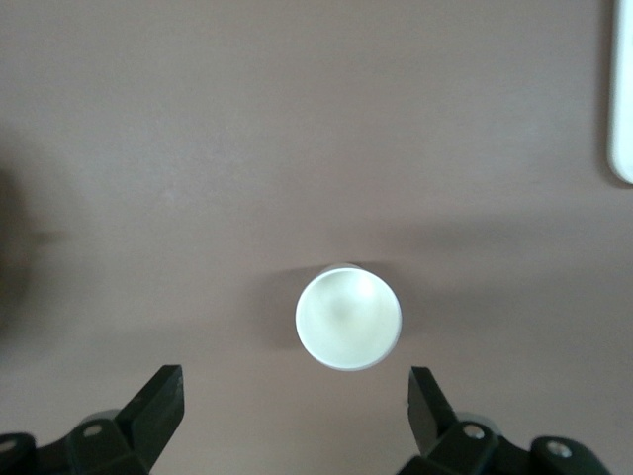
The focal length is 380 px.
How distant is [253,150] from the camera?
0.349 meters

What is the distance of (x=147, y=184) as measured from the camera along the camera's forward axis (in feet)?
1.152

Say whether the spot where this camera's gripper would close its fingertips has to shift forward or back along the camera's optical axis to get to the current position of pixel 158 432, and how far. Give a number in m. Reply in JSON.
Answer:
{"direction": "back", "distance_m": 0.036}

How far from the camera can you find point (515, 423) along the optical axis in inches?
14.98

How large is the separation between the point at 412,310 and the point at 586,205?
191 millimetres

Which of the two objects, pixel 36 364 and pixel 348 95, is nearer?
pixel 348 95

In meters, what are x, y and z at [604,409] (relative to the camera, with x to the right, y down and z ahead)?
(0.285, 0.167, 0.380)

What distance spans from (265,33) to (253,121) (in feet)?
0.254

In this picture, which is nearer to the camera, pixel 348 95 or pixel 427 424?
pixel 427 424

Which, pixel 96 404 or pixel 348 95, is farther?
pixel 96 404

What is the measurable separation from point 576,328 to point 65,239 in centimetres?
49.6

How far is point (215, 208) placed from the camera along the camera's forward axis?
0.354 metres

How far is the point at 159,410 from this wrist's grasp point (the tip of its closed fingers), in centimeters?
5.7

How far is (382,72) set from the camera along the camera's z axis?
34.3 centimetres

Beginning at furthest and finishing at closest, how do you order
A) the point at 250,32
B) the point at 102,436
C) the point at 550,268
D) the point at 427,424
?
the point at 550,268
the point at 250,32
the point at 427,424
the point at 102,436

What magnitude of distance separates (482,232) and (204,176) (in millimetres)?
264

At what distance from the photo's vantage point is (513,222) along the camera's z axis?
0.359 meters

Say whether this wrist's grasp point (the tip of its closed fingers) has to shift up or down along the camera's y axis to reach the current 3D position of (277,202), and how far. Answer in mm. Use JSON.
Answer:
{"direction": "up", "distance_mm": 99}

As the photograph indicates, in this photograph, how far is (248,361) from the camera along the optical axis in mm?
370

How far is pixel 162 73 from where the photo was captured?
1.117ft

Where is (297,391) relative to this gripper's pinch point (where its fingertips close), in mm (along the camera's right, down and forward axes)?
(-12, 84, 210)

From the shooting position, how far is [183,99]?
343 mm

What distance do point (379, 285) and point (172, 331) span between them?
209 mm

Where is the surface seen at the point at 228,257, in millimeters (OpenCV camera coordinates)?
(-85, 15, 359)

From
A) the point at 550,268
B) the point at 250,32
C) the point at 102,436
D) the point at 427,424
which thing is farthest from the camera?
the point at 550,268

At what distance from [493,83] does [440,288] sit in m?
0.194

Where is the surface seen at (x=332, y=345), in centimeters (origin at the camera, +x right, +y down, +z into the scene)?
(1.0, 8.0, 29.6)
